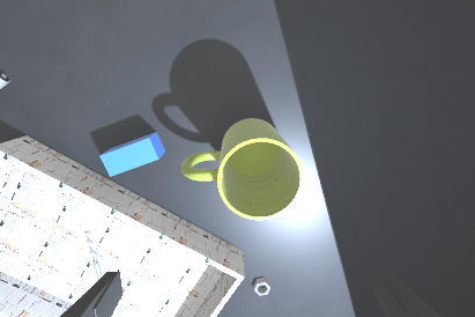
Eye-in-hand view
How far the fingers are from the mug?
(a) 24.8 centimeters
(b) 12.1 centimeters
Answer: a
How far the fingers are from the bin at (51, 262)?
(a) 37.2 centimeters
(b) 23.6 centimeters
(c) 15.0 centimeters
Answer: a
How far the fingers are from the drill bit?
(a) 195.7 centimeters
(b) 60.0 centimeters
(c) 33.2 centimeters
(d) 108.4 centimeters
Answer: c
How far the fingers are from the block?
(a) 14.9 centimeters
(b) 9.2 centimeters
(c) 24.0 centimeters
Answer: c
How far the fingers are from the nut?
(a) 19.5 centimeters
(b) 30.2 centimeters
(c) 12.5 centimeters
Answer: b
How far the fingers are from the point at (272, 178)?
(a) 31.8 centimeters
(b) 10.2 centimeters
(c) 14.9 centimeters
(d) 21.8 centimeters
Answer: d
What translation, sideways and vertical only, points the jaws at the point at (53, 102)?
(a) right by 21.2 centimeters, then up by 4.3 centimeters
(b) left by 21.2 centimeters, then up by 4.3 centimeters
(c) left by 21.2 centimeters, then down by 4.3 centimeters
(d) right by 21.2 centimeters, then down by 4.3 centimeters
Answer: b
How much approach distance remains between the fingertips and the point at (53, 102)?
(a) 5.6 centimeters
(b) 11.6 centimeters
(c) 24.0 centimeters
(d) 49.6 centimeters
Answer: c
